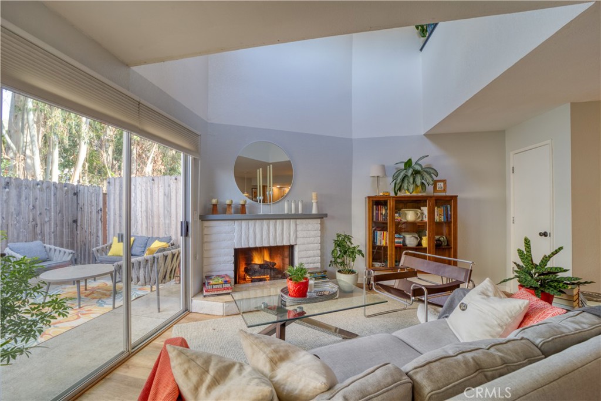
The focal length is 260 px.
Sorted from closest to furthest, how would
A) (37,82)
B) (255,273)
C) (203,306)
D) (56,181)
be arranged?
1. (37,82)
2. (56,181)
3. (203,306)
4. (255,273)

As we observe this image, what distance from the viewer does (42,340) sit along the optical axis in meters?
1.54

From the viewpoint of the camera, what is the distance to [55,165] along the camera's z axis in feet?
5.32

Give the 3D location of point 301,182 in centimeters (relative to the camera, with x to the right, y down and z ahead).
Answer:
(1, -26, 395)

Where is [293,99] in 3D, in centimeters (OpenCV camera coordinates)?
(-11, -152, 398)

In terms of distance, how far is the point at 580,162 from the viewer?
2.71 m

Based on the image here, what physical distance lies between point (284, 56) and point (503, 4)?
306 cm

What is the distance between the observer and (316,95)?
4105 mm

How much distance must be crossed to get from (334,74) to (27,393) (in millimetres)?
4608

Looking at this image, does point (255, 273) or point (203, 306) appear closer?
point (203, 306)

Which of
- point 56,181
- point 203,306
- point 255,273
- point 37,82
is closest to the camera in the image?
point 37,82

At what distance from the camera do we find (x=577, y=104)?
2744 millimetres

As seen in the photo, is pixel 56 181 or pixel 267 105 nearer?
pixel 56 181

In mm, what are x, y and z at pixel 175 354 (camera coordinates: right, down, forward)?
(-346, 427, 732)

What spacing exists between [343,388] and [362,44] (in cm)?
471

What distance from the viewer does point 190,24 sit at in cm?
155

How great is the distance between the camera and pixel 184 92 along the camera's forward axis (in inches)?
115

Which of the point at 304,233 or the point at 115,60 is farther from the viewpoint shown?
the point at 304,233

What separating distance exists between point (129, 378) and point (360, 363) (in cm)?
167

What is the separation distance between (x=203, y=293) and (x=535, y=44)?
378 cm

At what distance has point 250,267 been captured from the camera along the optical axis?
12.1 feet

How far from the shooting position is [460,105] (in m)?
2.95

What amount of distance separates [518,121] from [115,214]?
4.65 metres
